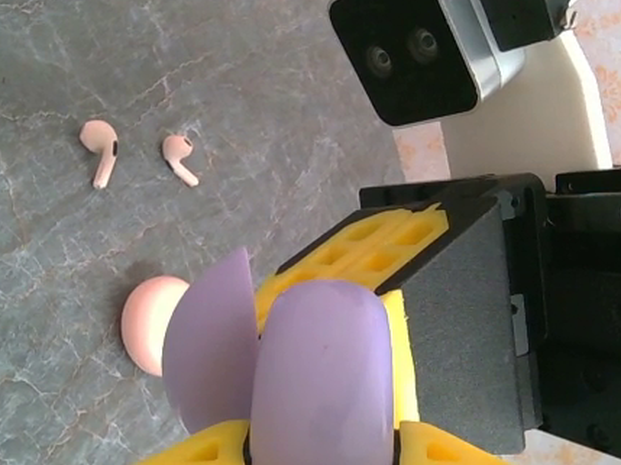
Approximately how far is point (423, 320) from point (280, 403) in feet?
0.16

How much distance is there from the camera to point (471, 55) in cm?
14.1

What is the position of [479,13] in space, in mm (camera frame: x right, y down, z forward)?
(42, -54, 141)

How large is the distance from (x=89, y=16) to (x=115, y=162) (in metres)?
0.08

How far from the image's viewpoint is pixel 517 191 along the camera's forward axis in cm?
13.6

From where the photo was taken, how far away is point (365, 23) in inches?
6.13

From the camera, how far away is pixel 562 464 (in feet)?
2.33

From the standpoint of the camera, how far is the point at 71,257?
260mm

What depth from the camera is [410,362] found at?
0.366 feet

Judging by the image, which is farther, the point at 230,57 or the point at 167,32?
the point at 230,57

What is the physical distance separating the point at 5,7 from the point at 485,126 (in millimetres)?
221

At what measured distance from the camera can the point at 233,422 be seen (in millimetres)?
87

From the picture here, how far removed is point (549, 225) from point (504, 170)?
0.03 metres

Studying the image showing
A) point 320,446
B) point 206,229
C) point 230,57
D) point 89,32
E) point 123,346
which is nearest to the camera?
point 320,446

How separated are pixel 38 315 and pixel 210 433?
0.18 m

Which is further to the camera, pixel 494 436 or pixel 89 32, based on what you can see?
pixel 89 32

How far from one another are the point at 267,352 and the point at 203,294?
0.082 ft

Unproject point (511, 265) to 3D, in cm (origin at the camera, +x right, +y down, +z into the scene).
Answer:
(5.0, 0.8, 14.1)

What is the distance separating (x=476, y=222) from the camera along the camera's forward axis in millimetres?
122

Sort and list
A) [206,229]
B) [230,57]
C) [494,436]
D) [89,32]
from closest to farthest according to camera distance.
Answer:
[494,436] → [89,32] → [206,229] → [230,57]

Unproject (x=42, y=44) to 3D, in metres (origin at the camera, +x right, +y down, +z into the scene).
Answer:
(-0.127, -0.089, 0.271)

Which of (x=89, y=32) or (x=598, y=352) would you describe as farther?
(x=89, y=32)

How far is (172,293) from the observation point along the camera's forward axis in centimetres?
28.2
